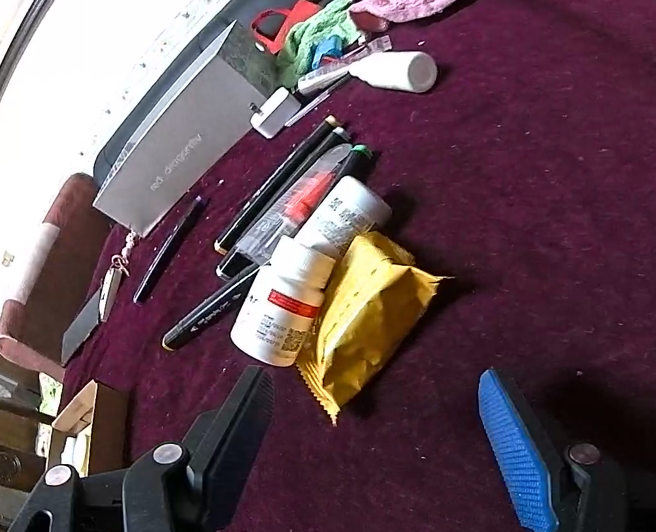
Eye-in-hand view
Q: How far into the scene is the white bottle @ <279, 311>, counting from the camera? (Unit: millimetres)
A: 174
Q: Which is more close to camera, the spot at <557, 403> or the green cloth?
A: spot at <557, 403>
Q: Give a pixel on a yellow packet, and its distance along the optical axis in millimetres.
A: <372, 311>, 161 millimetres
